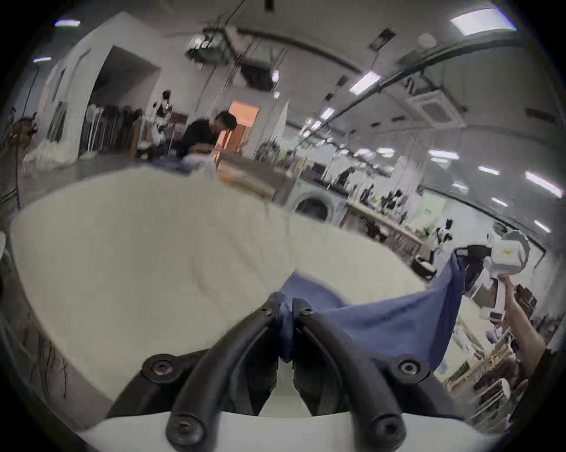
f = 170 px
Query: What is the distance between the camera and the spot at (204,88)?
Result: 13.6 ft
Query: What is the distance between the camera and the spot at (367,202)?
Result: 21.3 ft
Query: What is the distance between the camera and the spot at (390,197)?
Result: 13.8 ft
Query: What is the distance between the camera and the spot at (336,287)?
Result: 1.8 ft
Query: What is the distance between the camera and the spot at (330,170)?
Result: 26.3 ft
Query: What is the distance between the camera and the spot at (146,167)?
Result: 2.4 ft
